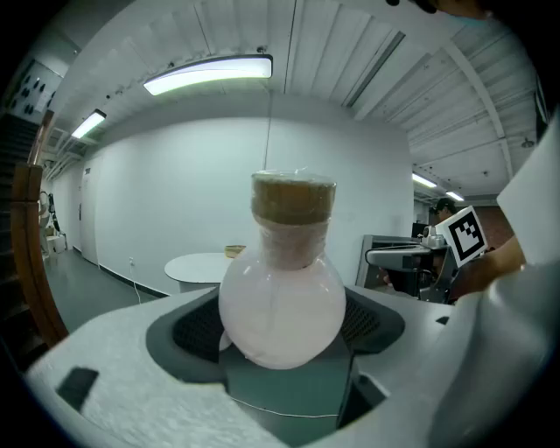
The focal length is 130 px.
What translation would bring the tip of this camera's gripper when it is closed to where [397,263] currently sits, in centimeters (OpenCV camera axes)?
(17.1, 0.9, 4.8)

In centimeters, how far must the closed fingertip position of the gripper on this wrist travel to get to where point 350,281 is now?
154.2

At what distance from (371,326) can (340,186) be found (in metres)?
1.41

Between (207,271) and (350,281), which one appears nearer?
(207,271)

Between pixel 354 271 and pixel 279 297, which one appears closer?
pixel 279 297

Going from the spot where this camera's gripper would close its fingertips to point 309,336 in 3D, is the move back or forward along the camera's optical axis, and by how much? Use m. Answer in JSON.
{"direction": "back", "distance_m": 0.057}

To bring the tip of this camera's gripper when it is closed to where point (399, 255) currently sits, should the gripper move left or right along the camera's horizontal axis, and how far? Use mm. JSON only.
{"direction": "right", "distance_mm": 171}

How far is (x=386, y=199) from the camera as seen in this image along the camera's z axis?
1.28 m

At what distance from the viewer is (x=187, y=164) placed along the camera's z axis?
3.866ft

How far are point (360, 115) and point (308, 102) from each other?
62.5cm

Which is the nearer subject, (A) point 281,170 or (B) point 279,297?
(B) point 279,297

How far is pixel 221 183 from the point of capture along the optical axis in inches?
47.45

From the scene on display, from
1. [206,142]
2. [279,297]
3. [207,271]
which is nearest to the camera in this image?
[279,297]

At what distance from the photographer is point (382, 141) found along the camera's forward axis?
1.25m

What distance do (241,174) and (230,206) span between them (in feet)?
1.07

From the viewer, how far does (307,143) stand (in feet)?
4.00

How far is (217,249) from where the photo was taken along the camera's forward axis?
1232mm

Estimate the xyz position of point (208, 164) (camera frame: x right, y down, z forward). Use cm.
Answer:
(-73.4, -60.9, 118.9)

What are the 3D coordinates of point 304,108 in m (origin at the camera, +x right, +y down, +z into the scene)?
(0.266, -1.303, 1.197)

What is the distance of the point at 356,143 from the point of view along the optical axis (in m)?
1.24

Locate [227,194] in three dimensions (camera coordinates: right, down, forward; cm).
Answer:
(-51.7, -27.9, 121.3)

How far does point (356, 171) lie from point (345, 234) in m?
0.69

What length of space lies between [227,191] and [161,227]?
90.7 cm

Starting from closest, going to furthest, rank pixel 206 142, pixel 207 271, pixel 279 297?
1. pixel 279 297
2. pixel 207 271
3. pixel 206 142

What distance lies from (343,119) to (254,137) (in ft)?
3.47

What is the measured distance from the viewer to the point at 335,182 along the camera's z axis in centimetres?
125.0

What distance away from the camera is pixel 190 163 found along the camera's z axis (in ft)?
3.87
